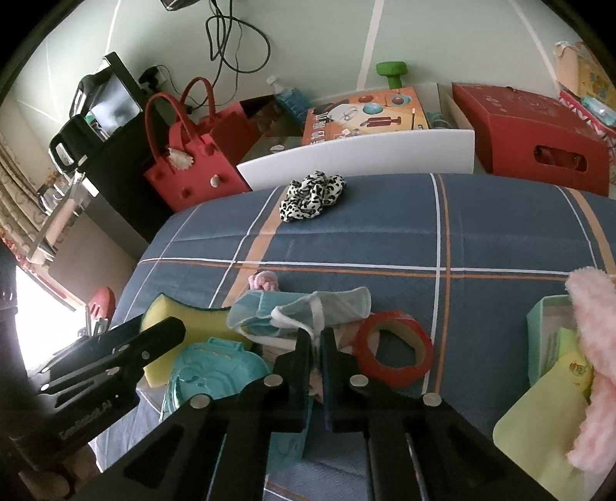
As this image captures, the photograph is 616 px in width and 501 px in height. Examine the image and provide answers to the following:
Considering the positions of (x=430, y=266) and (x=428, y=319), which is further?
(x=430, y=266)

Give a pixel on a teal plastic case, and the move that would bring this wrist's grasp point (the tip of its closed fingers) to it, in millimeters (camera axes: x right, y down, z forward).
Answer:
(208, 370), offset (-59, 19, -13)

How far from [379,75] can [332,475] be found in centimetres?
70.5

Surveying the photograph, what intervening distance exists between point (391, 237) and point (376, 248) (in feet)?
0.07

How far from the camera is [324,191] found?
268mm

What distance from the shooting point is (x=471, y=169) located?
0.27 metres

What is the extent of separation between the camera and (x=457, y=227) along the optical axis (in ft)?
0.66

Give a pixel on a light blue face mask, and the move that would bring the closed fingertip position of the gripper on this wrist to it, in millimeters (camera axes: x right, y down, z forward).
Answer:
(303, 308), offset (-5, -16, 3)

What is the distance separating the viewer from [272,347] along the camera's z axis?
136 millimetres

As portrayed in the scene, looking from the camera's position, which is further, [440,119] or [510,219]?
[440,119]

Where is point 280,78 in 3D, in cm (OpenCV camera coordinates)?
(-8.1, -50.4, 46.3)

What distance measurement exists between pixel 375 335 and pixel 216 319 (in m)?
0.12

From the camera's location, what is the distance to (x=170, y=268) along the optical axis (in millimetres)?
342

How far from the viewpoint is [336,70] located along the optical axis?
429 millimetres

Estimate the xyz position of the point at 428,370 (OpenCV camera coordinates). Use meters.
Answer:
(0.079, 0.066, 0.137)

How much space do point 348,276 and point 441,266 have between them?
8.6 centimetres

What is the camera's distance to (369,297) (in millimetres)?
165

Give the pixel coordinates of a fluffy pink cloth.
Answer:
[594,347]

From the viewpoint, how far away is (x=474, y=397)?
120mm

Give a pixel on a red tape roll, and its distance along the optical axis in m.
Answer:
[394,348], 0.166 m

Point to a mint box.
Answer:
(539,339)

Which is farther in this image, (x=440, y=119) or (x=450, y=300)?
(x=440, y=119)
